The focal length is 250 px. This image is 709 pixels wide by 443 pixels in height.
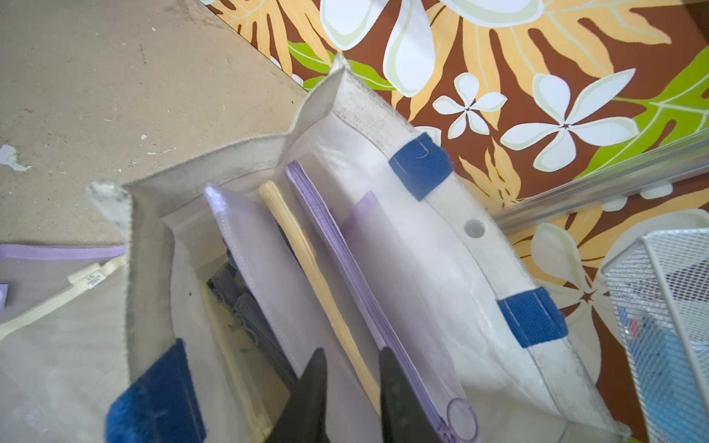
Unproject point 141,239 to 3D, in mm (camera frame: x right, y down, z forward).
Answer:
(-73, 6, 86)

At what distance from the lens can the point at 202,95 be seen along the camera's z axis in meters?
0.352

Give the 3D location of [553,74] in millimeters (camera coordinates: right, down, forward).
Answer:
(245, -167, 303)

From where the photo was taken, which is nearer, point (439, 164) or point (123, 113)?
point (439, 164)

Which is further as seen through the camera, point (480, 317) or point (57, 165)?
point (57, 165)

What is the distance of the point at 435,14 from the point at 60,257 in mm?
472

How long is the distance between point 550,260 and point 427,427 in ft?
1.445

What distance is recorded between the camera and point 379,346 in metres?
0.156

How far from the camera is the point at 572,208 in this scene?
395mm

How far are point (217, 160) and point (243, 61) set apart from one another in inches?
15.02

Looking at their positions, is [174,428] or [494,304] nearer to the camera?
[174,428]

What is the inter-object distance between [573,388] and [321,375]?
0.212m

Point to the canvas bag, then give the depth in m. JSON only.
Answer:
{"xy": [441, 237], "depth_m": 0.212}

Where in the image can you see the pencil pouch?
[307, 264]

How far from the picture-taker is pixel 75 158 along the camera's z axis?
10.50 inches

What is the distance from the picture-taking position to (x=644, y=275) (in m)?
0.170

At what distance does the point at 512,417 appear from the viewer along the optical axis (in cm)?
20.7

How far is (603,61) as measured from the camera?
27.7cm

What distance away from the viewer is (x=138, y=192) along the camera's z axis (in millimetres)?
87
